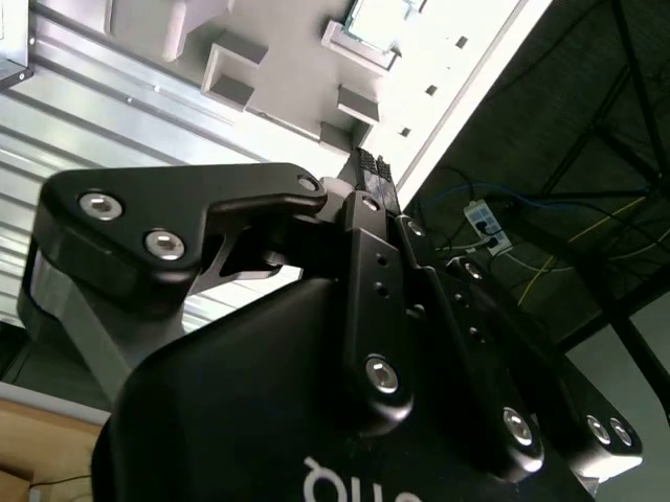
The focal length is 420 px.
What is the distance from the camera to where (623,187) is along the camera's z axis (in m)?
1.275

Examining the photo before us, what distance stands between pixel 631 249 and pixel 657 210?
0.514 ft

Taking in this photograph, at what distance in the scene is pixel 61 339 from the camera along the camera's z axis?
0.085m

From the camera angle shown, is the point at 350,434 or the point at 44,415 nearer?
the point at 350,434

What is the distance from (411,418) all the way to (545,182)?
1405 mm

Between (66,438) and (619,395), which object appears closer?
(66,438)

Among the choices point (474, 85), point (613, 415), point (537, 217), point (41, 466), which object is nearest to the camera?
point (613, 415)

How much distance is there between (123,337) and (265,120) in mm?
311

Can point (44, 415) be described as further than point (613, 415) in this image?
Yes

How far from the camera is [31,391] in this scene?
1.004 meters

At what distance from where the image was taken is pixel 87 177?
0.258 ft

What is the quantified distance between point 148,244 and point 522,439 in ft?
0.247

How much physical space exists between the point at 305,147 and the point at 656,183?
912 millimetres

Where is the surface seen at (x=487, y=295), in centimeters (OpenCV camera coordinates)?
(4.5, 1.3, 11.9)

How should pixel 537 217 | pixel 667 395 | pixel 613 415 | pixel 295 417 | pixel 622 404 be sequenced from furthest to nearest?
pixel 622 404 → pixel 537 217 → pixel 667 395 → pixel 613 415 → pixel 295 417

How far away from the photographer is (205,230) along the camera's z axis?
3.65 inches

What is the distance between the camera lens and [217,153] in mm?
375

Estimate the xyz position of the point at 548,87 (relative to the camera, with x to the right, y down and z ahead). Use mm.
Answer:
(588, -444, 1123)

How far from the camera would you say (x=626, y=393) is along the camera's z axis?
4.808ft

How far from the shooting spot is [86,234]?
0.070 m

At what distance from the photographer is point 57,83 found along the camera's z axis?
34.0cm

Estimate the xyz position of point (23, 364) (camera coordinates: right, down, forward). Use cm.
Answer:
(-119.3, 44.4, 158.1)

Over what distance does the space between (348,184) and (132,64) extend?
0.902ft
